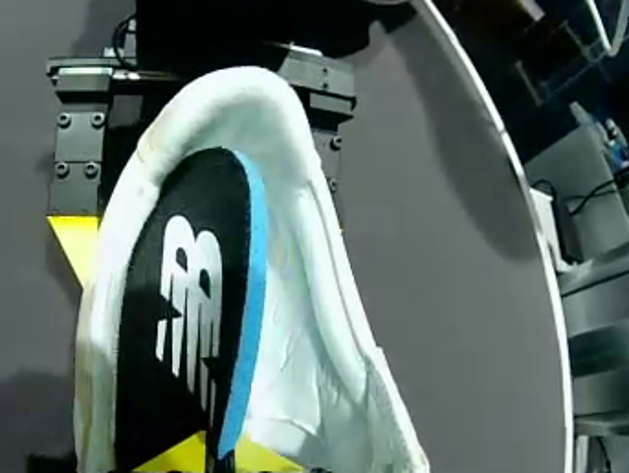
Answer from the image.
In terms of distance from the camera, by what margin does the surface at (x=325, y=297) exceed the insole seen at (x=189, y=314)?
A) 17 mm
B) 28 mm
B
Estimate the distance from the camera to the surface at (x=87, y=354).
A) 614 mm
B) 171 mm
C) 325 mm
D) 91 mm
D
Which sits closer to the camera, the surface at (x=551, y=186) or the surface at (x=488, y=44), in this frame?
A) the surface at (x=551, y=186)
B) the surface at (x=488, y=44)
A
